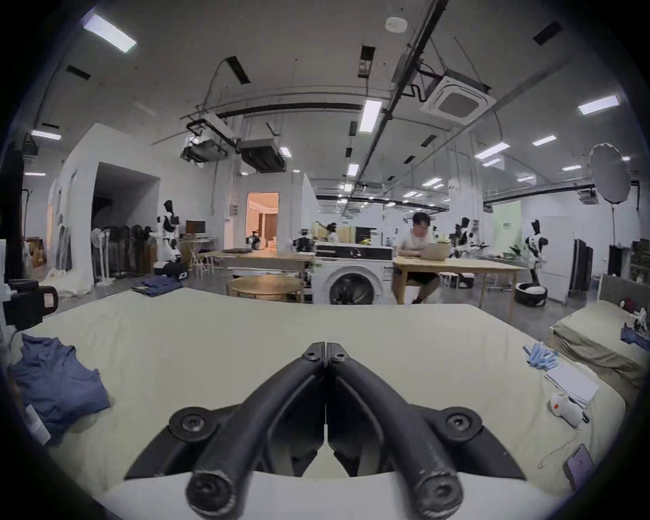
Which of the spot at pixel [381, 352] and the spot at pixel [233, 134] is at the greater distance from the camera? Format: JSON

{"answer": "spot at pixel [233, 134]"}

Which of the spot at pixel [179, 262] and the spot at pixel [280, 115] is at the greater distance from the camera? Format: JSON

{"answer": "spot at pixel [280, 115]"}

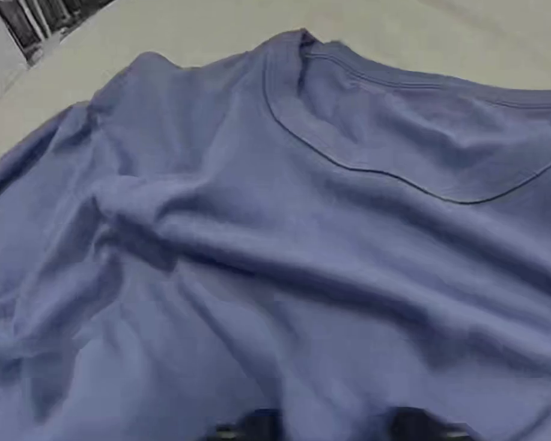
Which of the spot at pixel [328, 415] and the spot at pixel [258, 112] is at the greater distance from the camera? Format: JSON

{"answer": "spot at pixel [258, 112]"}

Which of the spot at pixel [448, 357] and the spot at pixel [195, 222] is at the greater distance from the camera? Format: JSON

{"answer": "spot at pixel [195, 222]"}

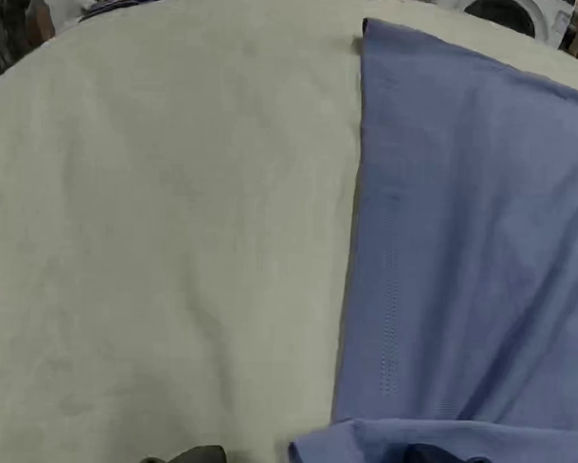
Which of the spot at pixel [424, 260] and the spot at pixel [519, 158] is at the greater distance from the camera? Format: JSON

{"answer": "spot at pixel [519, 158]"}

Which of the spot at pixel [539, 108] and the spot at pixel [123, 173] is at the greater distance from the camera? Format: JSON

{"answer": "spot at pixel [539, 108]"}

